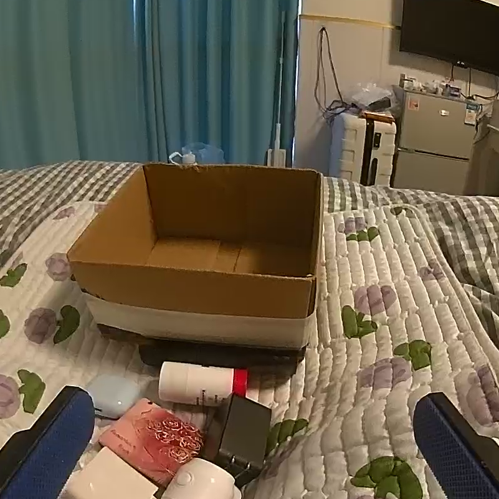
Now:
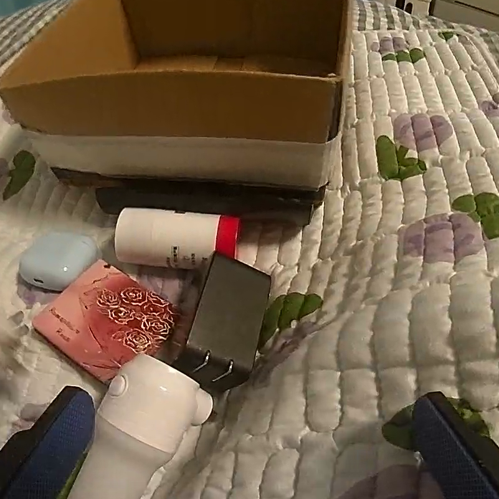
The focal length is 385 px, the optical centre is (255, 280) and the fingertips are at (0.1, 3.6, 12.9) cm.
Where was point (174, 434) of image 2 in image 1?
out of view
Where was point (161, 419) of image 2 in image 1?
out of view
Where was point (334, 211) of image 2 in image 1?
[313, 363]
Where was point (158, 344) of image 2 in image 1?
[193, 456]
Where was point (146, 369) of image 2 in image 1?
[200, 467]
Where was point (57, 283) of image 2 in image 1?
[114, 412]
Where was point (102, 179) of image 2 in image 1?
[139, 338]
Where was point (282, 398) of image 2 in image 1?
[289, 477]
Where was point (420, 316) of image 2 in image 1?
[368, 417]
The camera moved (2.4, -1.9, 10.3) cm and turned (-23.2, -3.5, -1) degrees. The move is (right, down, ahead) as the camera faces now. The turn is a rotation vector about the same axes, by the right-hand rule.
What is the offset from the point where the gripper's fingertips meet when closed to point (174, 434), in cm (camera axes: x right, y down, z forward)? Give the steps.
Same point in image 1: out of view, so can't triangulate
Depth ≈ 16.0 cm
Right of the camera ≈ -3.6 cm
Down from the camera ≈ 6.9 cm
Offset = (right, down, depth) - fingertips = (-3.6, 6.9, 16.0) - (0.1, 3.6, 12.9) = (-3.7, 3.3, 3.1) cm
If I closed now, would that point be between the fingertips? no
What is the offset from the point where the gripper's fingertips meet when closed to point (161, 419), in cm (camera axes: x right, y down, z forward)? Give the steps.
Same point in image 1: out of view, so can't triangulate
Depth ≈ 15.9 cm
Right of the camera ≈ -4.2 cm
Down from the camera ≈ 6.2 cm
Offset = (right, down, depth) - fingertips = (-4.2, 6.2, 15.9) - (0.1, 3.6, 12.9) = (-4.3, 2.6, 3.0) cm
If I closed now, would that point be between the fingertips? no
